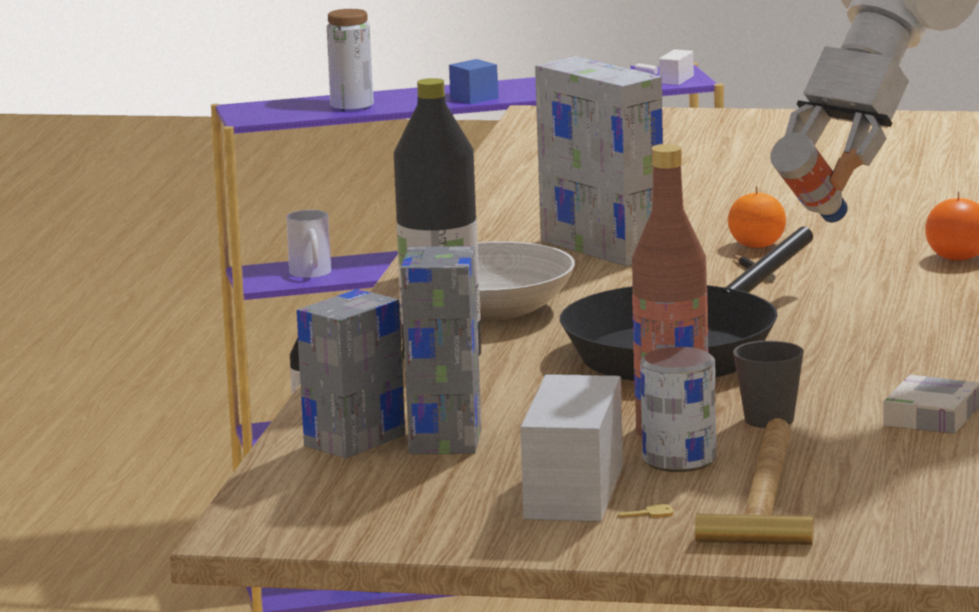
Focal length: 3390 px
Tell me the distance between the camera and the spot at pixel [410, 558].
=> 10.5 feet
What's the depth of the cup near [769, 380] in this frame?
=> 11.4 feet
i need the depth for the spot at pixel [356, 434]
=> 11.3 feet
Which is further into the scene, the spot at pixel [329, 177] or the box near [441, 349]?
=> the spot at pixel [329, 177]
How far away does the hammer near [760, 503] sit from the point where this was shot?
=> 10.6 feet
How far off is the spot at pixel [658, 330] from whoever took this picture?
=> 11.3 feet
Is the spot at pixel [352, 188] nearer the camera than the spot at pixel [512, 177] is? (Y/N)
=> N
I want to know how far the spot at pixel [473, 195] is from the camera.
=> 12.1 feet
